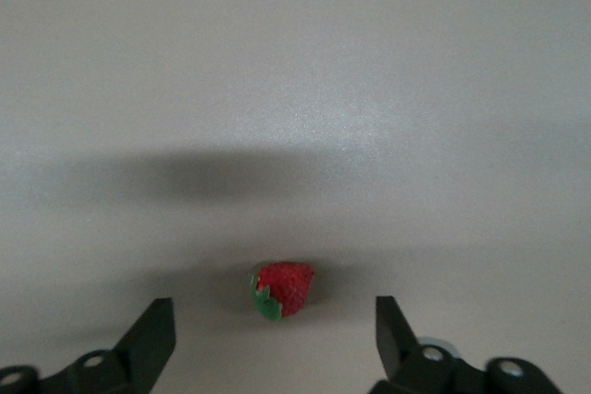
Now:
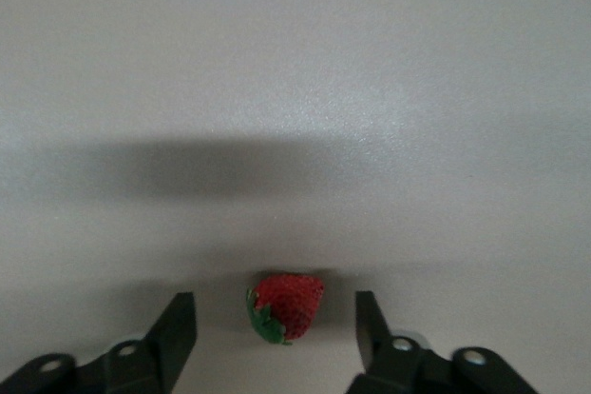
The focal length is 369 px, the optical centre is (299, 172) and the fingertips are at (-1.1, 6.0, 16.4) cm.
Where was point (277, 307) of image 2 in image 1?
[276, 289]
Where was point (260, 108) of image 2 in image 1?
[258, 124]
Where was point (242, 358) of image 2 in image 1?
[245, 331]
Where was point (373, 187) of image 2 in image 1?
[355, 187]
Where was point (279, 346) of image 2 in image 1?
[277, 321]
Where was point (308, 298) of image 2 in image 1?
[301, 281]
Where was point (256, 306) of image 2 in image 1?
[257, 288]
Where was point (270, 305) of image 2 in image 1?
[269, 286]
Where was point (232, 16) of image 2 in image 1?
[233, 49]
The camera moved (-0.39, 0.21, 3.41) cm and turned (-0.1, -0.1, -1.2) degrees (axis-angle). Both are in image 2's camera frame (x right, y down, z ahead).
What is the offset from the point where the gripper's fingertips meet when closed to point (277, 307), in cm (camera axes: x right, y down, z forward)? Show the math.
Match in image 1: (276, 289)
Lens distortion: small, but the parallax is too slight for a reliable depth
Depth: about 16.3 cm
Right of the camera = (x - centre x) * depth / focal length = (277 - 299) * 16.3 / 369 = -1.0 cm
Down from the camera = (y - centre y) * depth / focal length = (307 - 172) * 16.3 / 369 = 6.0 cm
Offset = (right, down, depth) - fingertips = (-1.0, 6.0, 16.3) - (-1.1, 6.0, 16.4) = (0.1, 0.0, -0.1) cm
Between the fingers? yes
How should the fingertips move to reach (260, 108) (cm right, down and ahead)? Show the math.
Match in image 1: (258, 124)
Lens distortion: small
With the camera's turn undone = (258, 124) rotated by (0.1, 0.1, 1.2) degrees = (260, 123)
Shift in y = 123 - 108 = 15 px
Pixels from centre = 123 - 172 = -49 px
Depth = (focal length * move down - pixels from centre * move ahead) / shift = (369 * 0.21 - (-49) * 3.41) / 15 = (77.49 - (-167.09)) / 15 = 244.58 / 15 = 16.3 cm
Right of the camera = (x - centre x) * depth / focal length = (260 - 299) * 16.3 / 369 = -1.7 cm
Down from the camera = (y - centre y) * depth / focal length = (108 - 172) * 16.3 / 369 = -2.8 cm
Offset = (right, down, depth) - fingertips = (-1.7, -2.8, 16.3) - (-1.1, 6.0, 16.4) = (-0.6, -8.8, -0.1) cm
Between the fingers? no
